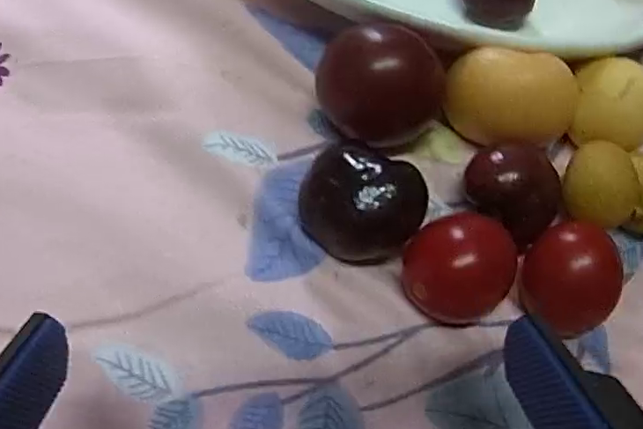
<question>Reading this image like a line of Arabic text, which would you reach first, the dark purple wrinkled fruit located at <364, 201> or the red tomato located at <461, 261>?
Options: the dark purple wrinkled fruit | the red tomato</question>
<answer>the red tomato</answer>
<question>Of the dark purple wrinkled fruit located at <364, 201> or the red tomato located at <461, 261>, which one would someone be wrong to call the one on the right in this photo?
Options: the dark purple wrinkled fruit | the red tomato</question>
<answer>the dark purple wrinkled fruit</answer>
